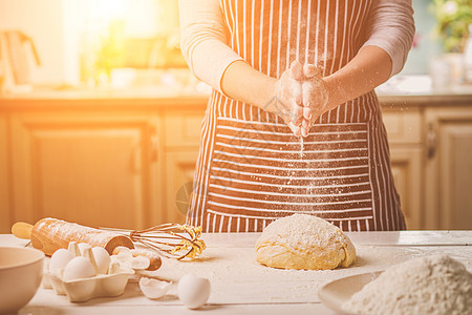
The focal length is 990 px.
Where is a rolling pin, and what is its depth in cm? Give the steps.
Location: (78, 233)
Opposite edges: (12, 227), (158, 255)
Apparent size = √((158 - 12)² + (255 - 227)²) = 149 px
Real size ≈ 26.3 cm
Depth = focal length × real size / apparent size = 990 × 26.3 / 149 = 174.7 cm
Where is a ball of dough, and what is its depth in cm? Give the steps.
Location: (304, 245)
Opposite edges: (257, 242), (355, 249)
Apparent size = √((355 - 257)² + (249 - 242)²) = 98 px
Real size ≈ 16.9 cm
Depth = focal length × real size / apparent size = 990 × 16.9 / 98 = 170.7 cm
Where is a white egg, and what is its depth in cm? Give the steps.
Location: (193, 291)
Opposite edges: (184, 276), (202, 305)
Apparent size = √((202 - 184)² + (305 - 276)²) = 34 px
Real size ≈ 5.1 cm
Depth = focal length × real size / apparent size = 990 × 5.1 / 34 = 148.5 cm
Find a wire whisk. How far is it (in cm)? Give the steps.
Location: (168, 239)
Opposite edges: (101, 228), (206, 246)
Apparent size = √((206 - 101)² + (246 - 228)²) = 107 px
Real size ≈ 19.9 cm
Depth = focal length × real size / apparent size = 990 × 19.9 / 107 = 184.1 cm
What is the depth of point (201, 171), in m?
2.35
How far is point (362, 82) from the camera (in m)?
2.18
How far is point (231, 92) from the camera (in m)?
2.22
